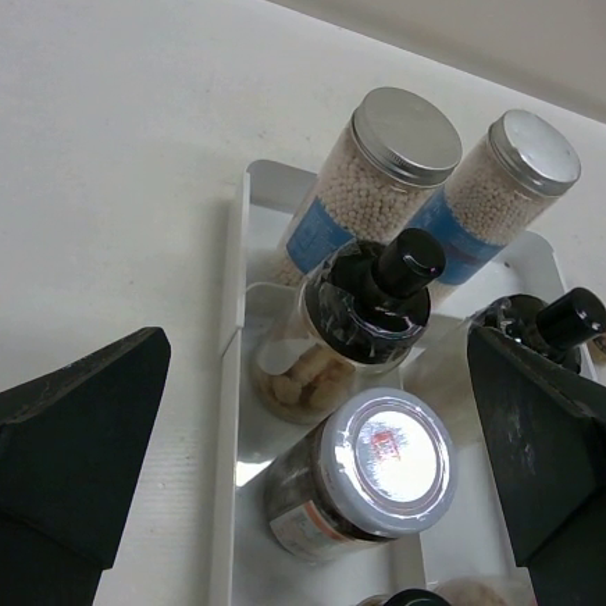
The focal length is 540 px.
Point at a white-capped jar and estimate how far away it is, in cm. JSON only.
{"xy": [366, 481], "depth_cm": 21.6}
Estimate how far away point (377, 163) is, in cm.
25.9
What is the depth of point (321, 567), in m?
0.284
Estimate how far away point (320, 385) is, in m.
0.277
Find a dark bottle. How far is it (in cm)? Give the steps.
Location: (357, 317)
Edge pixels: (305, 277), (394, 366)
Size in the image = √((394 - 305)² + (366 - 277)²) = 126 px
Physical size ≈ 5.9 cm
Depth = focal length × physical size / size in the image = 540 × 5.9 / 126 = 25.3 cm
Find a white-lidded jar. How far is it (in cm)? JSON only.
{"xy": [524, 164], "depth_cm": 29.9}
